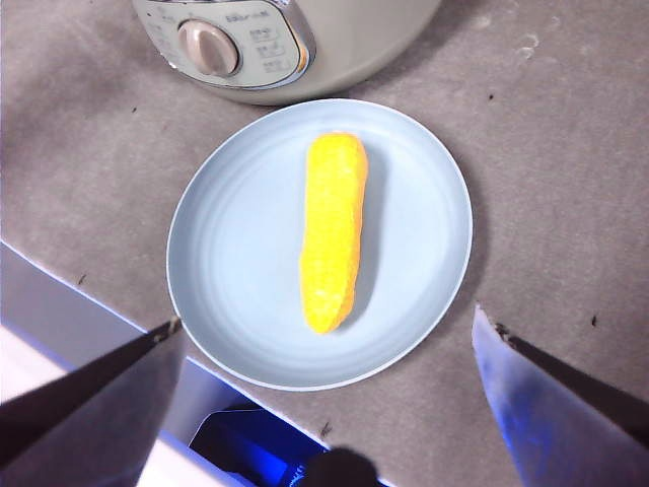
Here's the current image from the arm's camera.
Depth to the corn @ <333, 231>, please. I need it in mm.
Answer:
274 millimeters
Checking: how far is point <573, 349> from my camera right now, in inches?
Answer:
9.9 inches
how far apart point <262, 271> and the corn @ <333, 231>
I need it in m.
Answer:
0.065 meters
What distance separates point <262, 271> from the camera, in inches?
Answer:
12.2 inches
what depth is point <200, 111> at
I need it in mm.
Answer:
390 millimeters
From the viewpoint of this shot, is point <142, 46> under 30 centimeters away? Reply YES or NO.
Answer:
NO
